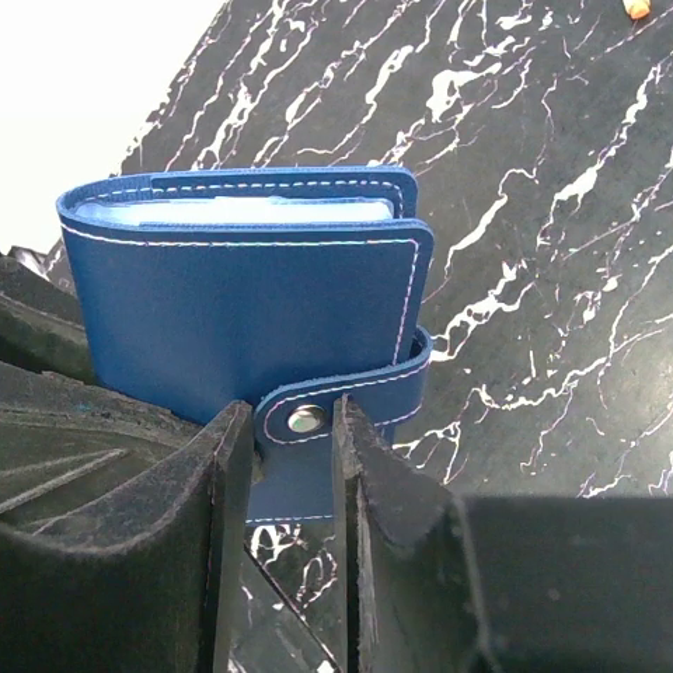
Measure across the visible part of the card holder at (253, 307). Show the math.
True span ≈ 8.0 cm
Edges: (91, 352), (430, 339)
Span in pixels = √((430 − 91)² + (352 − 339)²) = 339 px
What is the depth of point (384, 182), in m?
0.131
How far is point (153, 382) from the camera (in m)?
0.141
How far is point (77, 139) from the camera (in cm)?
61.4
